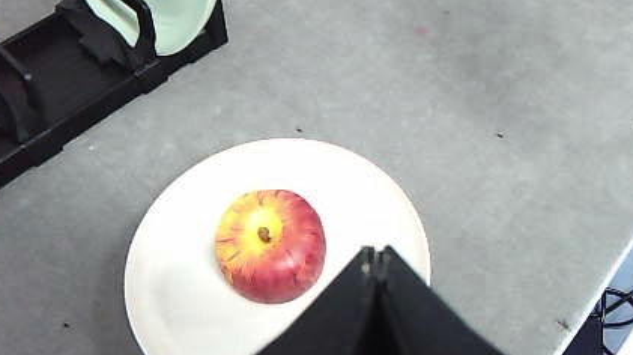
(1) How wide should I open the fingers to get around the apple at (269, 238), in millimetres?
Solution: approx. 76 millimetres
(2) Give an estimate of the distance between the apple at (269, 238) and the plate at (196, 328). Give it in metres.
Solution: approx. 0.07 metres
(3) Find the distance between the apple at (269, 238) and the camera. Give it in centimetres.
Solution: approx. 46 centimetres
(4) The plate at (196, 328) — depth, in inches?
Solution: approx. 18 inches
